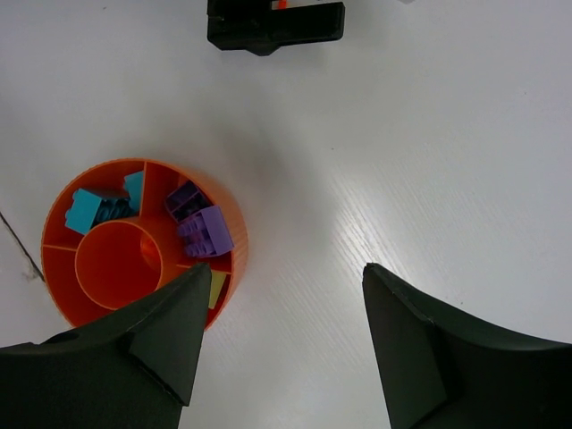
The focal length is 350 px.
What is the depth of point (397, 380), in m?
0.104
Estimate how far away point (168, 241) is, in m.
0.250
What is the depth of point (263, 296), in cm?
35.1
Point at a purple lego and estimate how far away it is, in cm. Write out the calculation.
Position in the image: (206, 234)
Opposite edges: (196, 213), (211, 256)
Apparent size = sqrt((211 - 196)^2 + (256 - 213)^2) = 46 px
Actual size ≈ 3.1 cm
Distance = focal length * actual size / apparent size = 350 * 3.1 / 46 = 23.6 cm
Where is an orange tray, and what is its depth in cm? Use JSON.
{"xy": [100, 270], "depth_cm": 25.7}
